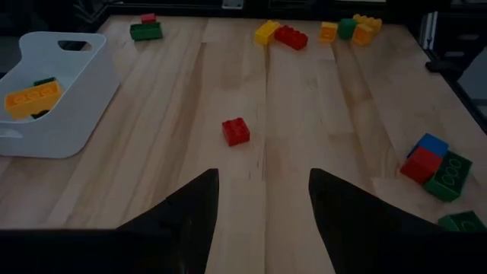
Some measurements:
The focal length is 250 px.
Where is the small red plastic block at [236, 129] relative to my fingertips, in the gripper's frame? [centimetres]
Left: 2.4 centimetres, down: 5.1 centimetres, forward: 23.6 centimetres
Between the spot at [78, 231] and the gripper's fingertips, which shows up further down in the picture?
The spot at [78, 231]
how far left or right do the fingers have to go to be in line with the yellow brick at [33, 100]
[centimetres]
Left: 29.9 centimetres
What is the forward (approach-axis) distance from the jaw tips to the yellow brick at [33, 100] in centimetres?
23.2 centimetres
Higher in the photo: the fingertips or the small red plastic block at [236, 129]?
The small red plastic block at [236, 129]
